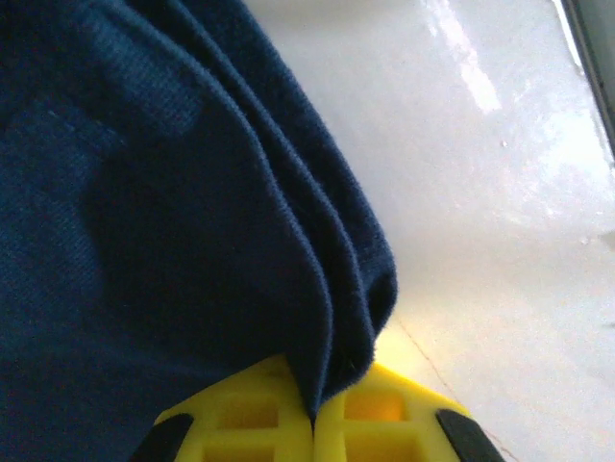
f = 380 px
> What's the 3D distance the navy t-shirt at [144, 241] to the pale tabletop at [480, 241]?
6.9 centimeters
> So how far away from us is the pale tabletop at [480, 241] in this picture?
8.0 centimeters
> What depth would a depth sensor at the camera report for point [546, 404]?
10.7 centimeters
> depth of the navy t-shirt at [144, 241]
7.4 centimeters
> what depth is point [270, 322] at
8.0 centimeters
